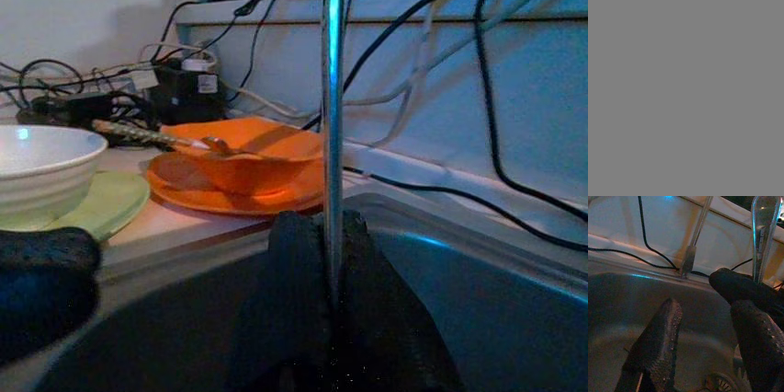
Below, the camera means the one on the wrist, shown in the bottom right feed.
Tell me the distance from the viewpoint to the spot at <741, 294>. [cm] A rough figure will do. -> 14
The metal spoon at <766, 221> vs the spot at <656, 352>: how much deeper into the scene is the first? [cm] A rough figure will do. -> 7
Please tell me the depth of the spot at <645, 286> as seen from the camera. [cm] A rough figure will do. -> 40
Is the spot at <591, 356> nearer the camera than the spot at <681, 209> is? -> Yes.
The spot at <699, 266> nearer to the lens than the spot at <659, 313>? -> No.
distance the spot at <591, 356> and the spot at <659, 313>
[cm] A rough figure will do. -> 34
